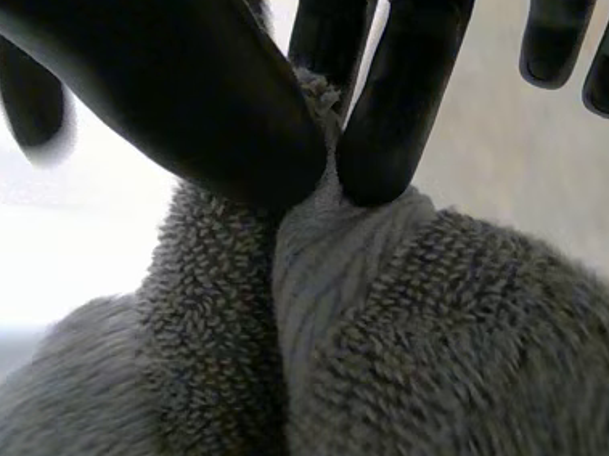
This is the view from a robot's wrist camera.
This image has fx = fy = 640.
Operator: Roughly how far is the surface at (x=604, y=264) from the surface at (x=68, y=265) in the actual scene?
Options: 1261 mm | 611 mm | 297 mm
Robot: 611 mm
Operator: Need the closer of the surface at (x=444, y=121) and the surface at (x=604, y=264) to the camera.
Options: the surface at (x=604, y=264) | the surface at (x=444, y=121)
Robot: the surface at (x=604, y=264)
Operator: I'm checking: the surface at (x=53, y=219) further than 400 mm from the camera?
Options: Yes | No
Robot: Yes
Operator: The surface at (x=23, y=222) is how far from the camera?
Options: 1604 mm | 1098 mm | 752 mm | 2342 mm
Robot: 752 mm
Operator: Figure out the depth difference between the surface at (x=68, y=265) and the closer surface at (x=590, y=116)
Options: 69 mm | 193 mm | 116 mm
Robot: 116 mm
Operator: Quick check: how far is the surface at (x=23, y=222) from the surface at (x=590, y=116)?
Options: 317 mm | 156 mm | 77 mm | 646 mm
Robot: 646 mm
